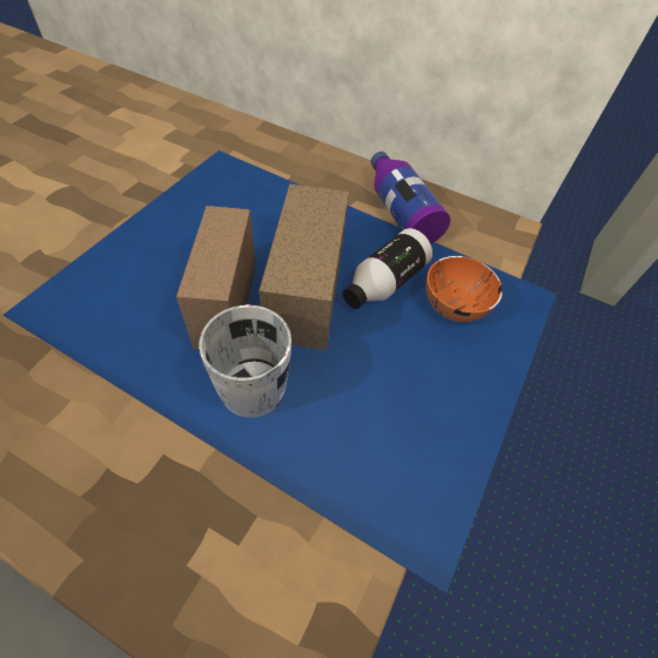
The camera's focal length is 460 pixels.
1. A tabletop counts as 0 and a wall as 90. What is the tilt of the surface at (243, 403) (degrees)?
85
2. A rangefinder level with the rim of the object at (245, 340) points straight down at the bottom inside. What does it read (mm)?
96
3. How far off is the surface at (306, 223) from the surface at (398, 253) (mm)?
128
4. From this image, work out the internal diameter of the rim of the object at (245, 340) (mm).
84
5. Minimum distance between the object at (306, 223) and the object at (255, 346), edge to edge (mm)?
21
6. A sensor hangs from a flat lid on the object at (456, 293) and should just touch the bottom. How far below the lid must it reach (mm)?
41
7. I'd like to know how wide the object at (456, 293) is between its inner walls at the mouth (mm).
94
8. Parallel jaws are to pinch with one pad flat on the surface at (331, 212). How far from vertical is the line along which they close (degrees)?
0
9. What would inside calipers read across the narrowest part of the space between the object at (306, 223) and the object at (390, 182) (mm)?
85
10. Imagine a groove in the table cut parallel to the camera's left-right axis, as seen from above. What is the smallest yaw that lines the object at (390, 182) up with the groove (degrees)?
69
